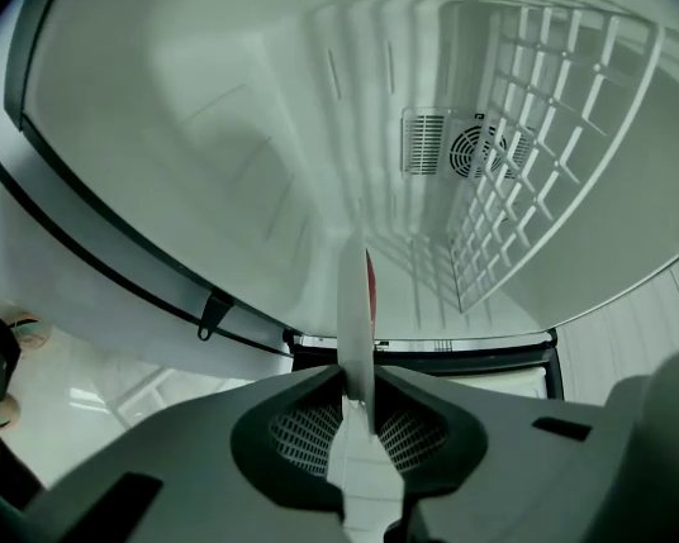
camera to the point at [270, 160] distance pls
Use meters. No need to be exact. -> 0.19 meters.
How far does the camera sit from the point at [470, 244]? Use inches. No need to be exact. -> 9 inches.
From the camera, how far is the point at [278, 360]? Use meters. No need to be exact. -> 0.32 meters.
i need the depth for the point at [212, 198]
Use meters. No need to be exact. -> 0.13 meters.
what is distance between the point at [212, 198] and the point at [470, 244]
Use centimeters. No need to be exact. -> 31 centimeters.
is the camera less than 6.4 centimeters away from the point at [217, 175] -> Nope.
